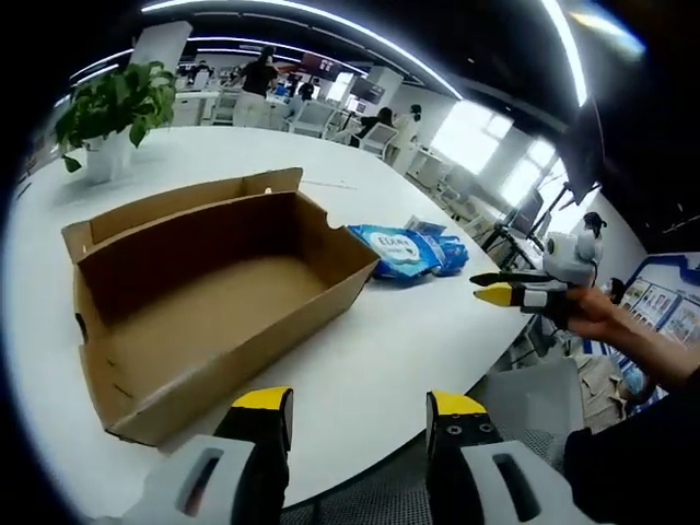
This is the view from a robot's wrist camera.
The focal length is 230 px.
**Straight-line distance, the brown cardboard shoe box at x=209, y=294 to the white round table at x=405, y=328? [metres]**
0.264

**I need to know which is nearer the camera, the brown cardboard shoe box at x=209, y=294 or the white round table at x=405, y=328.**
brown cardboard shoe box

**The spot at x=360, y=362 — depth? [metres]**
0.258

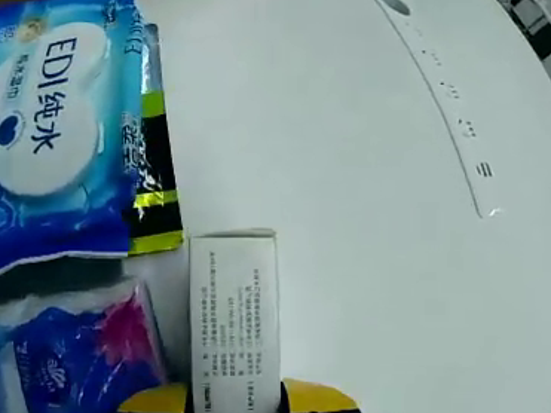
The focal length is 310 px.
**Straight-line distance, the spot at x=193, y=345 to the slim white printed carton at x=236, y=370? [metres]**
0.015

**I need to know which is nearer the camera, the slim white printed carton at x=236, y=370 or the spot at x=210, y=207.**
slim white printed carton at x=236, y=370

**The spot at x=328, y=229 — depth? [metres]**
0.178

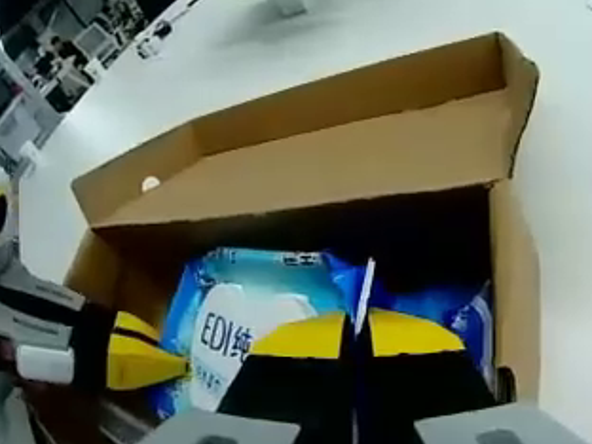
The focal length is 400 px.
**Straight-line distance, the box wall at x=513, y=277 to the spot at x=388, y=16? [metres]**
0.385

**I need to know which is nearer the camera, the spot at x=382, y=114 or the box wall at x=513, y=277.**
box wall at x=513, y=277

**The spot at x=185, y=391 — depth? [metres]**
0.206

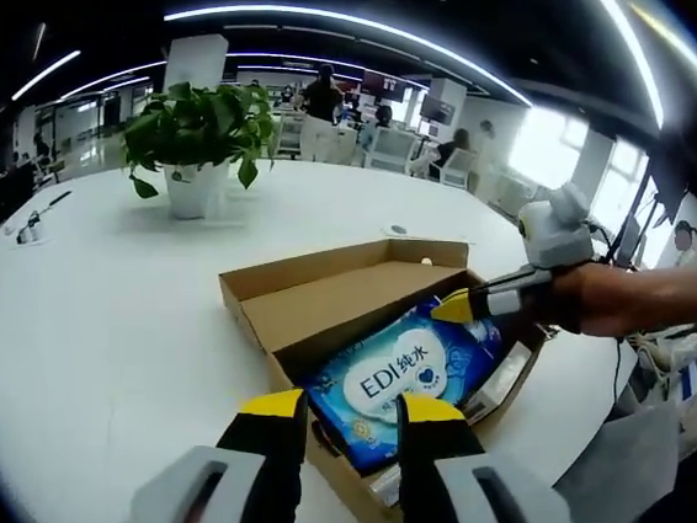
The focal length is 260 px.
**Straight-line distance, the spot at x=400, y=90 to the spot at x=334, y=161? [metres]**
1.312

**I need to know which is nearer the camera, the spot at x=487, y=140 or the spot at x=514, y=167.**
spot at x=487, y=140

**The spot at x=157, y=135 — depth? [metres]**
0.317

